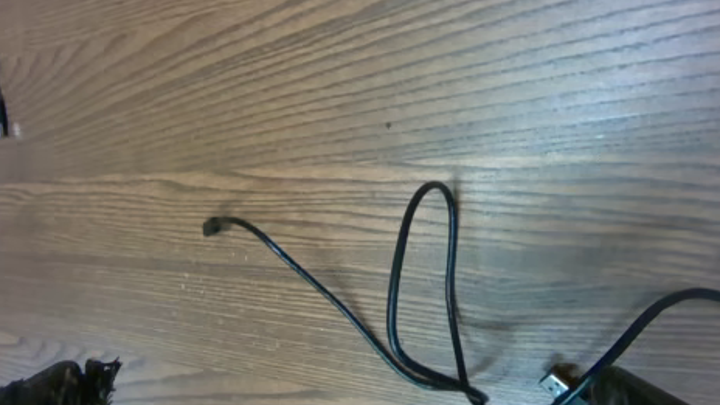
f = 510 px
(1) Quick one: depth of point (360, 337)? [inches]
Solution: 13.6 in.
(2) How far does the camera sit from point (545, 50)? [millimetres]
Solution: 281 mm.
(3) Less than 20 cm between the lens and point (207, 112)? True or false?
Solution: False.
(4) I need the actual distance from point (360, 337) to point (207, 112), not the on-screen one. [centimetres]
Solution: 20.4 cm.
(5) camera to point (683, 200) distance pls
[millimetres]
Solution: 261 mm.
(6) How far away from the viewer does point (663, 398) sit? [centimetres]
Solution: 7.9 cm.
